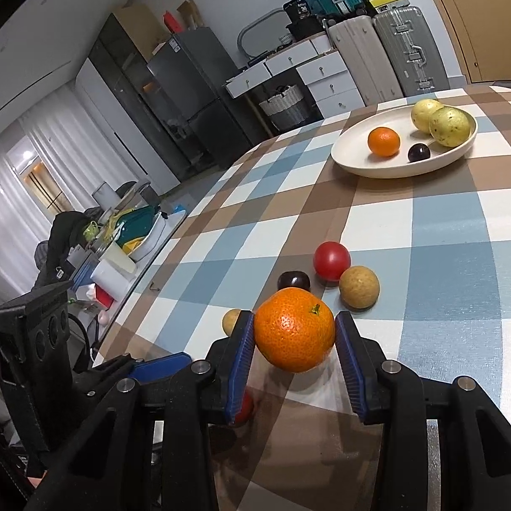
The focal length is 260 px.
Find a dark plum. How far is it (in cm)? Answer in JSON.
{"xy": [419, 151], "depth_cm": 22.9}
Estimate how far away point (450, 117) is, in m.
0.207
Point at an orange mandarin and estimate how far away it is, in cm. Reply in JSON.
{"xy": [294, 335], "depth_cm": 10.1}
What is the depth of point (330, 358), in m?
0.156
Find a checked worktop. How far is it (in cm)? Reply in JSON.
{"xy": [472, 267], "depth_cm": 14.5}
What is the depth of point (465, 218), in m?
0.174
